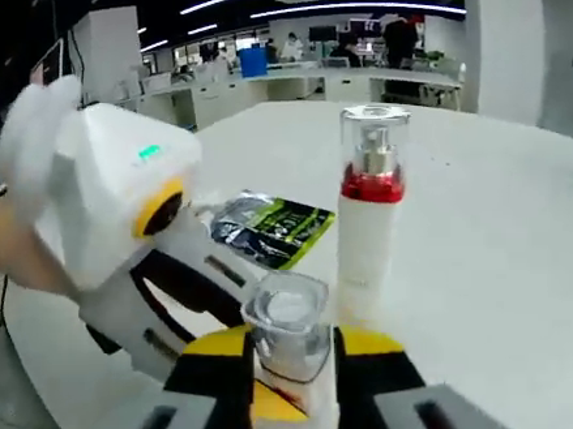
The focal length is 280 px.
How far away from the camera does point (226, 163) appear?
54.3 cm

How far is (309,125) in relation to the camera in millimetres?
717

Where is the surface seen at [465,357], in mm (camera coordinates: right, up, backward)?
(138, -114, -159)

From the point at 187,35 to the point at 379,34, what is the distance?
13.398ft

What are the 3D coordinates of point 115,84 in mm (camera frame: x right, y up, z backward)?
(-2752, 2047, -3380)

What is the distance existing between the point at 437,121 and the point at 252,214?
2.167 ft

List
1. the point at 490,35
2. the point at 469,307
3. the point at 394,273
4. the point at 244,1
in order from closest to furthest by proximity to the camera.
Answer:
the point at 469,307
the point at 394,273
the point at 490,35
the point at 244,1

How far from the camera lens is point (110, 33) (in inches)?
118.20

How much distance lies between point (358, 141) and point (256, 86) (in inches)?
111.33

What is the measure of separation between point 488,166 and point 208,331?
1.792ft

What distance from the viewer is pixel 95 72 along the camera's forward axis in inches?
119.87

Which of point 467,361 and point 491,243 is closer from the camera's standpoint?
point 467,361

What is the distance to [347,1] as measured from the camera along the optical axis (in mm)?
4239

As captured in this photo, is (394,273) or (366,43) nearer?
(394,273)

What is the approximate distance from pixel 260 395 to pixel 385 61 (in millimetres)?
4081

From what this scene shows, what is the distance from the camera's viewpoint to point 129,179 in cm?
7.2

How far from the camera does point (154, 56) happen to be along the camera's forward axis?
4941 mm

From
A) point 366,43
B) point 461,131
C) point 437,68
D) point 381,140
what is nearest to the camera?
point 381,140

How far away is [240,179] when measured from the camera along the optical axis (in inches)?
18.54

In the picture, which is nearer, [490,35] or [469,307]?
[469,307]

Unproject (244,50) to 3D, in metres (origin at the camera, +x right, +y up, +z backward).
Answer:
(-0.463, 1.762, -2.542)

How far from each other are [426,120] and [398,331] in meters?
0.719

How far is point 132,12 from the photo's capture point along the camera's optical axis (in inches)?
125.48
